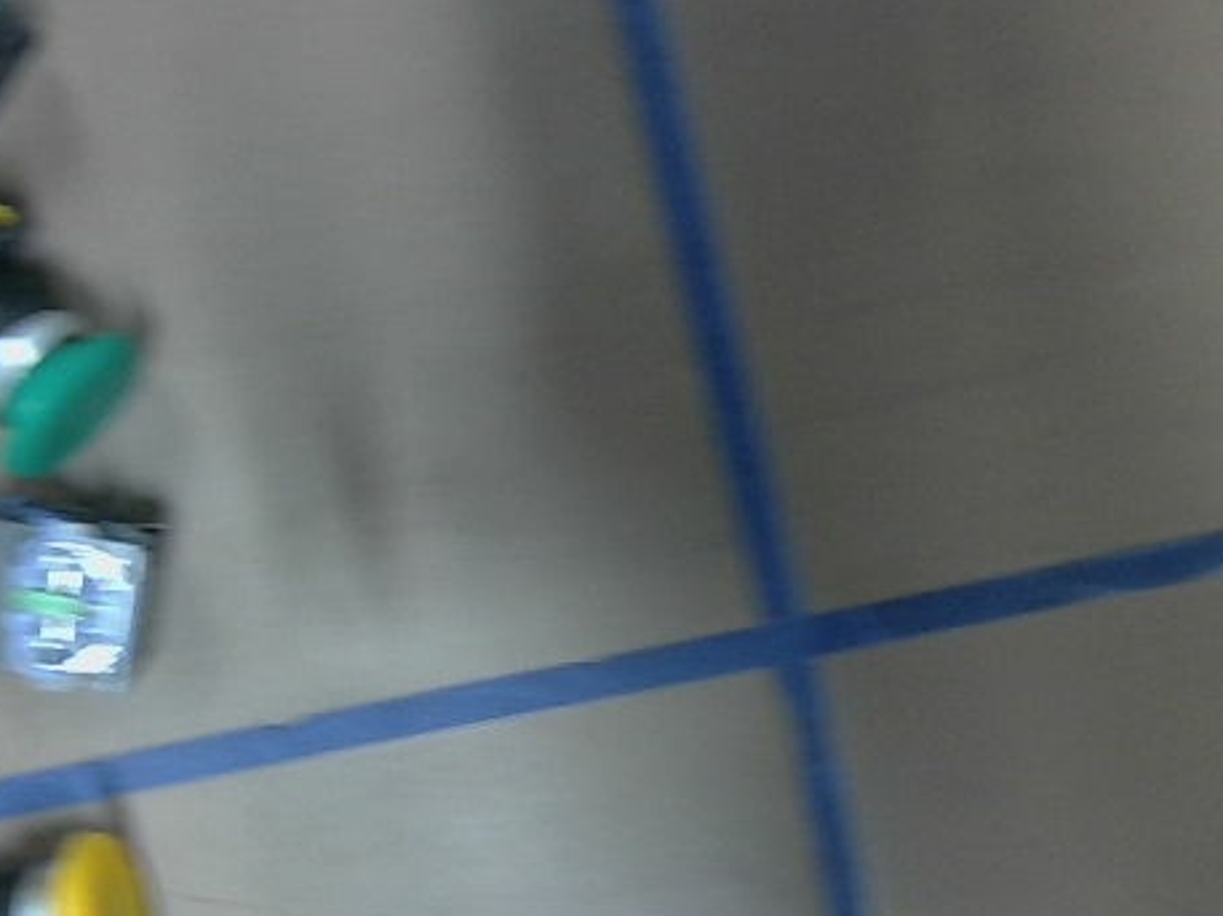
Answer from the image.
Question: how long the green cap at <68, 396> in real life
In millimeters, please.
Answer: I'd guess 35 mm.

